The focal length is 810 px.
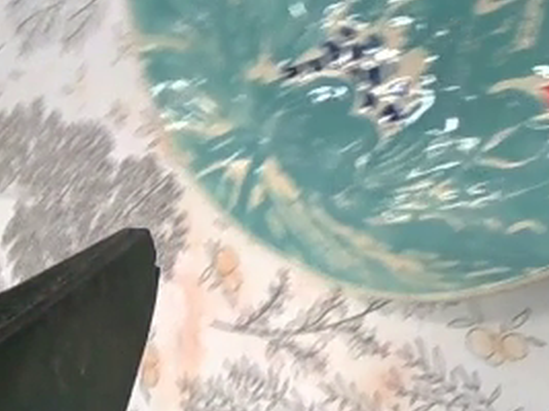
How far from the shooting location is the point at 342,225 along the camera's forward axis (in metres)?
0.245

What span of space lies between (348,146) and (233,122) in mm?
43

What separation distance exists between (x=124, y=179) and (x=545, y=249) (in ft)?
0.620

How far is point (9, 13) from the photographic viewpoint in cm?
37.4

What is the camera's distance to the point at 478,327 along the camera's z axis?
0.794ft

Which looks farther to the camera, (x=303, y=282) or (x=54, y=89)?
(x=54, y=89)

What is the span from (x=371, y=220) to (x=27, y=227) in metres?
0.198

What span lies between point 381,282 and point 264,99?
0.075m

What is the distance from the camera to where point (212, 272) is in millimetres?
311

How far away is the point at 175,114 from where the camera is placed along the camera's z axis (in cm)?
27.7

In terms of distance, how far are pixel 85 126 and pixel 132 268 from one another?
0.721ft

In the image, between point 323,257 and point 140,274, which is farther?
point 323,257

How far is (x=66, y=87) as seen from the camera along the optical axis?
1.162ft

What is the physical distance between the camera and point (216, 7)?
10.76 inches

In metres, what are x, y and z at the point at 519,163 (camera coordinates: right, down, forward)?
(0.066, -0.011, 0.211)

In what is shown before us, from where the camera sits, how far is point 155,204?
0.327 m

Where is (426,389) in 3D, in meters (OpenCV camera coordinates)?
(0.048, 0.058, 0.257)

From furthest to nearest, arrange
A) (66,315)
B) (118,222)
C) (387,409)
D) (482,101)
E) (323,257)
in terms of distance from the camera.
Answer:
(118,222), (387,409), (323,257), (482,101), (66,315)

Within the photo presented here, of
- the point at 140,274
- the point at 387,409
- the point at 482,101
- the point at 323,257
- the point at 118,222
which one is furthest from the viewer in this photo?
the point at 118,222

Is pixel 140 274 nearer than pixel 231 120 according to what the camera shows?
Yes

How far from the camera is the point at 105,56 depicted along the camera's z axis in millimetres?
336

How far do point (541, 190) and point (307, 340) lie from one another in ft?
0.365

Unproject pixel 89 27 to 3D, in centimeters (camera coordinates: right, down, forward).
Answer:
(-7.5, -7.3, 34.0)
